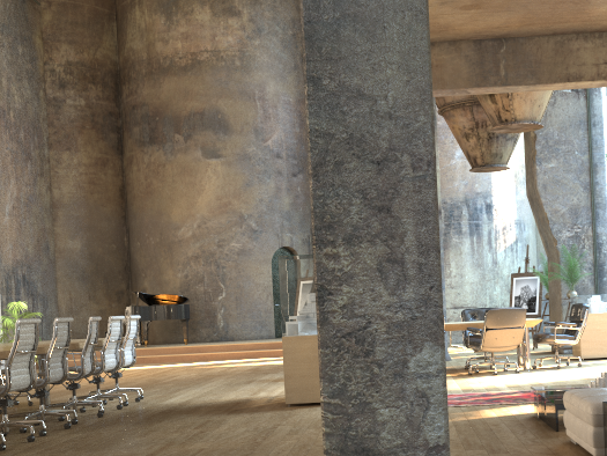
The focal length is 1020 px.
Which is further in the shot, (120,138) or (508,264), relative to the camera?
(120,138)

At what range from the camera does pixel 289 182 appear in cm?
2583

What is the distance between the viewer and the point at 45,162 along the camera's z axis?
83.7ft

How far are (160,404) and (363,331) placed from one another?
8303 mm

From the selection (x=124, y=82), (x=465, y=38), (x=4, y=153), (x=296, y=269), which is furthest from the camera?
(x=296, y=269)

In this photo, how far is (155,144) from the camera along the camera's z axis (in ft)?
84.4

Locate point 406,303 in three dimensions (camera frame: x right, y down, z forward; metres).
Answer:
(0.36, 0.27, 3.54)

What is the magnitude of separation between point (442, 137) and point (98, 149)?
8739 mm

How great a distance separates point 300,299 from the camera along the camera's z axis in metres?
52.2

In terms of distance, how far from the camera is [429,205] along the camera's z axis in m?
3.56

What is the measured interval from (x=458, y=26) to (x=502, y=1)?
2.81ft

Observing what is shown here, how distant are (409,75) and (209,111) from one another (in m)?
22.0

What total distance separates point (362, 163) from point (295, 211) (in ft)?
73.1

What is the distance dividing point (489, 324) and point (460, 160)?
1202 cm

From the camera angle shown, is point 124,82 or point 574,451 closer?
point 574,451

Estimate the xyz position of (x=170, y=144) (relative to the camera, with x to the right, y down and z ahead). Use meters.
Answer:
(-3.23, -2.01, 25.48)

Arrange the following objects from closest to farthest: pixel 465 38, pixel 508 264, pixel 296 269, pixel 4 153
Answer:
pixel 465 38 < pixel 4 153 < pixel 508 264 < pixel 296 269

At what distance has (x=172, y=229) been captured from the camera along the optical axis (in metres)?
25.3

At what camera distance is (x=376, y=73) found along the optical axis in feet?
11.9

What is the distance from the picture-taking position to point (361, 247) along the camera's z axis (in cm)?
357

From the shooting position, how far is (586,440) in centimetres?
586

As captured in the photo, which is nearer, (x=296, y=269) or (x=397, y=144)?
(x=397, y=144)

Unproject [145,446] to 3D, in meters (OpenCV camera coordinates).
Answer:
(-1.21, 1.67, 7.73)
